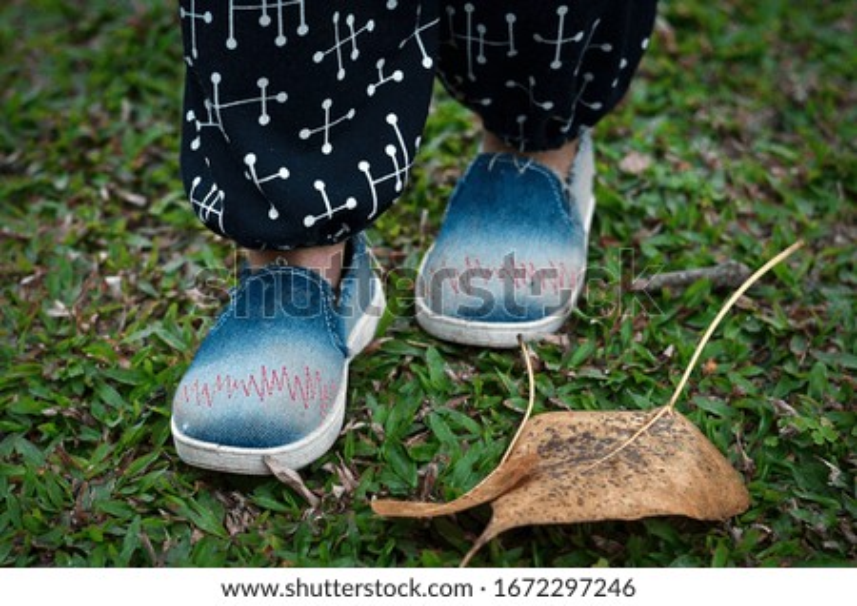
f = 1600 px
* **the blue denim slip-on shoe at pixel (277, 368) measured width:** 6cm
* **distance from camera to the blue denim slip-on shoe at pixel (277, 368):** 63cm
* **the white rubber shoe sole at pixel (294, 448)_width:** 6cm
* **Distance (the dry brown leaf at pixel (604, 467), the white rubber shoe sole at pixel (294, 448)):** 12cm
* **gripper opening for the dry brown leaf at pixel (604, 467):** 7cm
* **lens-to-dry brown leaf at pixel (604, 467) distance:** 60cm
